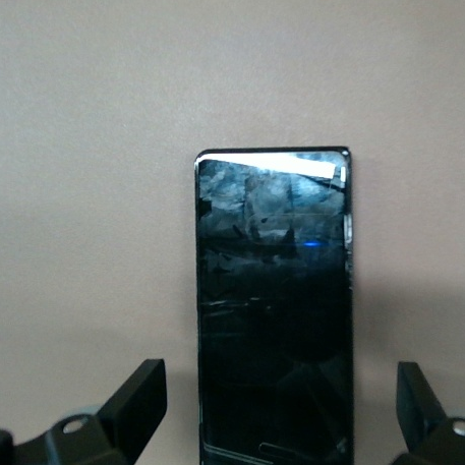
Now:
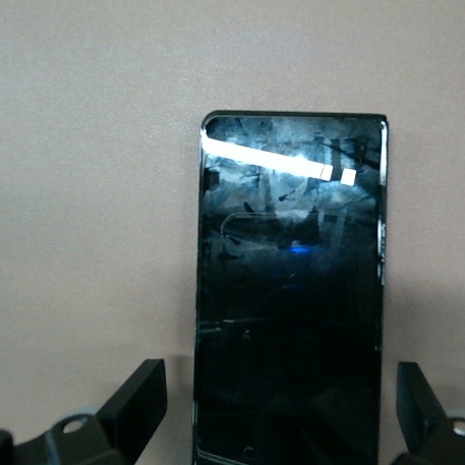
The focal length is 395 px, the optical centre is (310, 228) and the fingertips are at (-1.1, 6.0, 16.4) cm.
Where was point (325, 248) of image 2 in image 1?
[301, 261]
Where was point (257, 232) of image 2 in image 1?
[245, 249]
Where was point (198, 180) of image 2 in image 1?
[195, 207]
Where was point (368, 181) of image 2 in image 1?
[335, 203]
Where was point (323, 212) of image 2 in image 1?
[298, 230]
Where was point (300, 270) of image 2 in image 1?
[282, 279]
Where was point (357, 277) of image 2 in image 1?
[330, 283]
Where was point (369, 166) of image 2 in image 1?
[335, 190]
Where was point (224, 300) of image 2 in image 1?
[220, 307]
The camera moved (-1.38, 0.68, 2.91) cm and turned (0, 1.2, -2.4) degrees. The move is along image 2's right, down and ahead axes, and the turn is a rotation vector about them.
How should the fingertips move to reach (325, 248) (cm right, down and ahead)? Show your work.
Match in image 1: (301, 261)
Lens distortion: small
Without the rotation = (301, 261) rotated by (0, -1.2, 2.4) degrees = (291, 260)
Disparity in x = 291 - 325 = -34 px
Pixels from centre = 291 - 310 = -19 px
Depth = (focal length × move right - pixels from centre × move ahead) / disparity = (395 × (-1.38) - (-19) × 2.91) / (-34) = (-545.1 - (-55.29)) / (-34) = -489.81 / (-34) = 14.4 cm
Right of the camera = (x - centre x) × depth / focal length = (325 - 310) × 14.4 / 395 = 0.5 cm
Down from the camera = (y - centre y) × depth / focal length = (248 - 228) × 14.4 / 395 = 0.7 cm
Offset = (right, down, depth) - fingertips = (0.5, 0.7, 14.4) - (-1.1, 6.0, 16.4) = (1.6, -5.3, -2.0) cm
Is that point where the fingertips would close? no
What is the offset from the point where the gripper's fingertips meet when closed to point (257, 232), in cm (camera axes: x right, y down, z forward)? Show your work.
Match in image 1: (245, 249)
Lens distortion: small
Without the rotation = (245, 249) rotated by (0, -1.2, 2.4) degrees = (236, 246)
Disparity in x = 236 - 257 = -21 px
Pixels from centre = 236 - 310 = -74 px
Depth = (focal length × move right - pixels from centre × move ahead) / disparity = (395 × (-1.38) - (-74) × 2.91) / (-21) = (-545.1 - (-215.34)) / (-21) = -329.76 / (-21) = 15.7 cm
Right of the camera = (x - centre x) × depth / focal length = (257 - 310) × 15.7 / 395 = -2.1 cm
Down from the camera = (y - centre y) × depth / focal length = (232 - 228) × 15.7 / 395 = 0.2 cm
Offset = (right, down, depth) - fingertips = (-2.1, 0.2, 15.7) - (-1.1, 6.0, 16.4) = (-1.0, -5.8, -0.7) cm
Is that point where the fingertips would close? no
